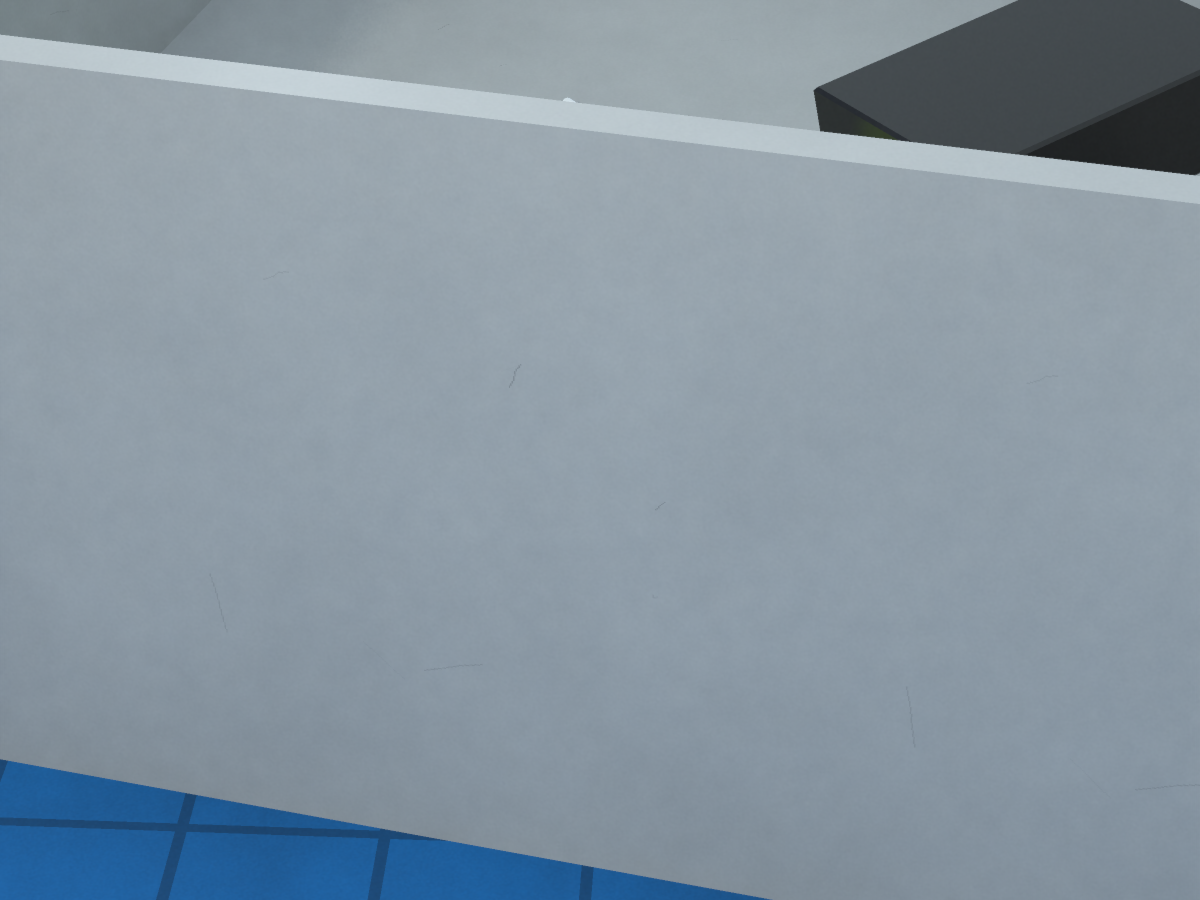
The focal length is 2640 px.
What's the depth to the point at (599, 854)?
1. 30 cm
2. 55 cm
2.

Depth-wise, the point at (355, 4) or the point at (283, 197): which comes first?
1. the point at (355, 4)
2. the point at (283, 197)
2.

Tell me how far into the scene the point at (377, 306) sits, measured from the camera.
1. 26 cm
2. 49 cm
2.

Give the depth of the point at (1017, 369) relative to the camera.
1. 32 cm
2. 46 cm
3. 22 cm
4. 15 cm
2.

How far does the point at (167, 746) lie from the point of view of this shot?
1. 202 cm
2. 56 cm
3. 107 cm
2.

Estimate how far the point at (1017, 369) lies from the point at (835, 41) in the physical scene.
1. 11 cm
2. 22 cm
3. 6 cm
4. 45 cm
4.

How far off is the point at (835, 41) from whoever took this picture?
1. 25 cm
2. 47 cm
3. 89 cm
3.

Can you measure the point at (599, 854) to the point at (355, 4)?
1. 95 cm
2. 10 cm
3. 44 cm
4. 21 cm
3.

